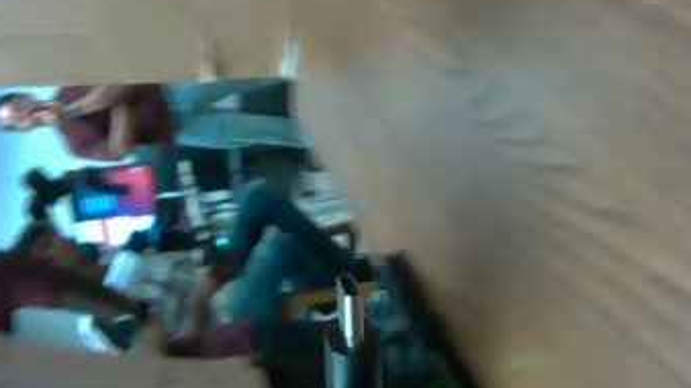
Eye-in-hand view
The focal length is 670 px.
how much farther the spot at (299, 346) is than the spot at (624, 244): 166 millimetres.
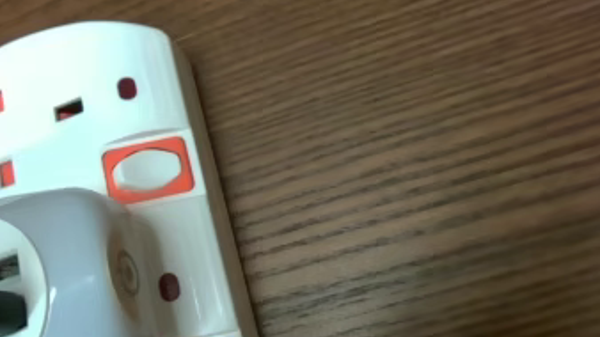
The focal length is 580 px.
how much farther the spot at (327, 16) is than the spot at (499, 316): 32 millimetres.
